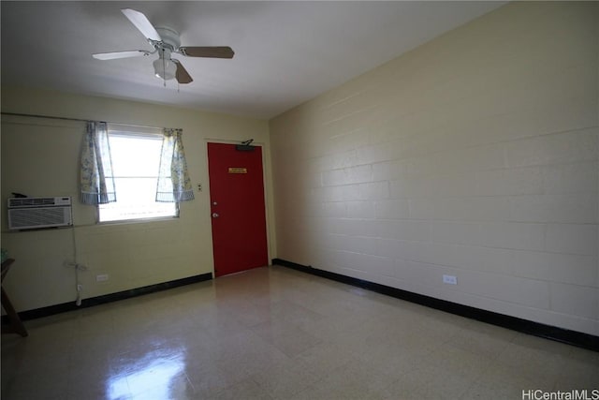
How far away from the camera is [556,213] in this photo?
1.98 m

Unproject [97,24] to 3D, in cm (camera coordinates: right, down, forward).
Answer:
(-163, -142, 214)

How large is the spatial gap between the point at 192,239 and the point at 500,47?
433 cm

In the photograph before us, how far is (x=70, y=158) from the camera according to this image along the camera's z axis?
3.31 m

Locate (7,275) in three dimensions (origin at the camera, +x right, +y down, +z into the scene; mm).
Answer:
(-3278, 850, 2961)

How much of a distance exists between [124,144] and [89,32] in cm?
173

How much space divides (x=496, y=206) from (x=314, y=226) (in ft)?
7.97

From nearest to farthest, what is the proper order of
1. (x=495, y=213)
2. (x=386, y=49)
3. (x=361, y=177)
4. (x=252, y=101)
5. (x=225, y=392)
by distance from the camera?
(x=225, y=392) < (x=495, y=213) < (x=386, y=49) < (x=361, y=177) < (x=252, y=101)

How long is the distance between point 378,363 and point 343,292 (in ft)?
4.81

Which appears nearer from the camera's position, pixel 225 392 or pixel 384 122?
pixel 225 392

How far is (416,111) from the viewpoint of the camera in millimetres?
2779

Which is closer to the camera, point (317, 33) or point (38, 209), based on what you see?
point (317, 33)

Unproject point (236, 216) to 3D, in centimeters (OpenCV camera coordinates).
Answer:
(-111, 29, 462)

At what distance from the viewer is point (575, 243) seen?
1.92 m

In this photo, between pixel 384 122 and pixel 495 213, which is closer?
pixel 495 213

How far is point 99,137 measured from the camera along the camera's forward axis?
135 inches

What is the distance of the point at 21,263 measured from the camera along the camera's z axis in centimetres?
301

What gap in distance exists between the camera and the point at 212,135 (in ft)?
14.4

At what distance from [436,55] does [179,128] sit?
3542mm

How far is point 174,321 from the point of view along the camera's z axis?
2820 mm

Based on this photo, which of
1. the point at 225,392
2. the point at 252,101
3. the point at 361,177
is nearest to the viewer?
the point at 225,392

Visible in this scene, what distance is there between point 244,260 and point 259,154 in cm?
197

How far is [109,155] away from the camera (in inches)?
137
